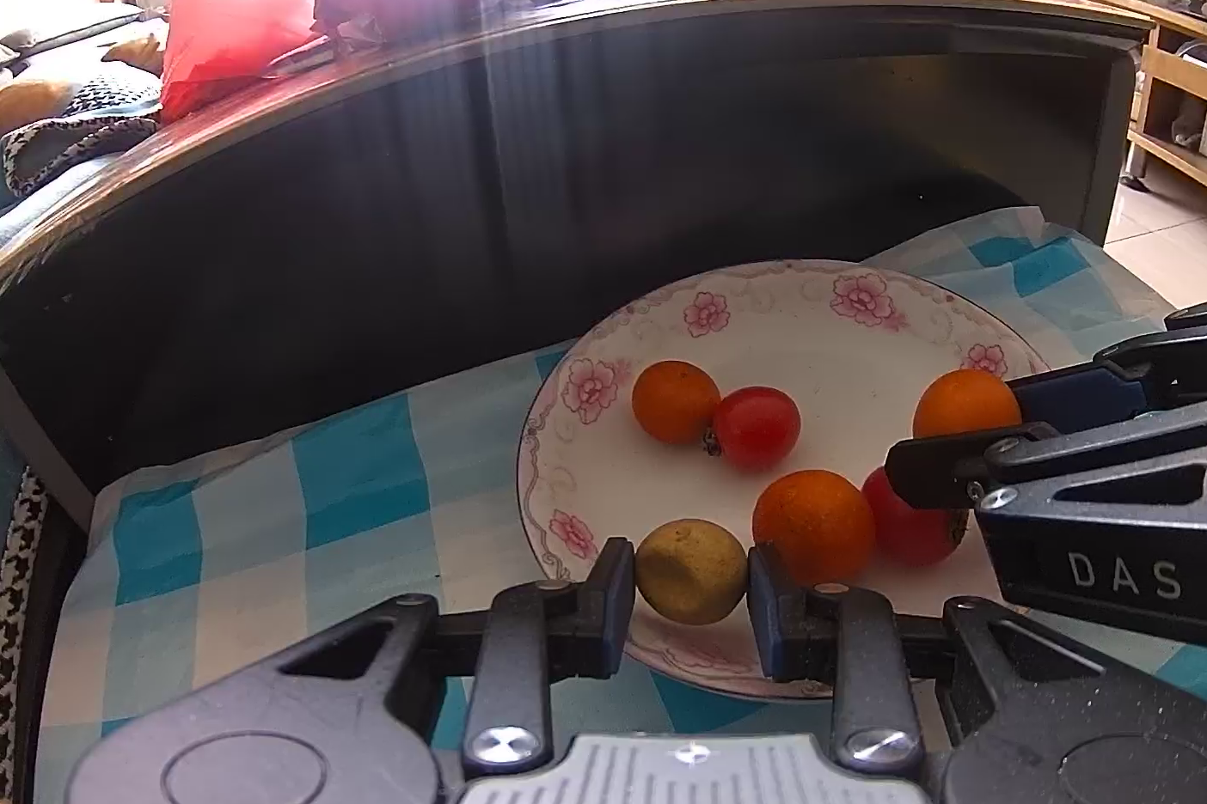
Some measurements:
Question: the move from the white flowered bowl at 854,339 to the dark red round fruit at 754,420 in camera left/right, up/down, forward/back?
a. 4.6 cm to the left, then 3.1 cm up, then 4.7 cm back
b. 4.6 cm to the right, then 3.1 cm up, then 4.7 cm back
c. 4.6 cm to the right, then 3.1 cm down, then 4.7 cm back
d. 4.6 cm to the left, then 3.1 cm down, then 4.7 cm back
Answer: d. 4.6 cm to the left, then 3.1 cm down, then 4.7 cm back

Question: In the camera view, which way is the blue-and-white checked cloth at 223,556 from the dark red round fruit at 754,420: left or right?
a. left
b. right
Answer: a. left

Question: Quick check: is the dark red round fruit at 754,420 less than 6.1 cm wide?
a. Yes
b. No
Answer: a. Yes

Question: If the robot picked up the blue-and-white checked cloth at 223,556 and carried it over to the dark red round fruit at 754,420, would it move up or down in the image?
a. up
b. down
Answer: a. up

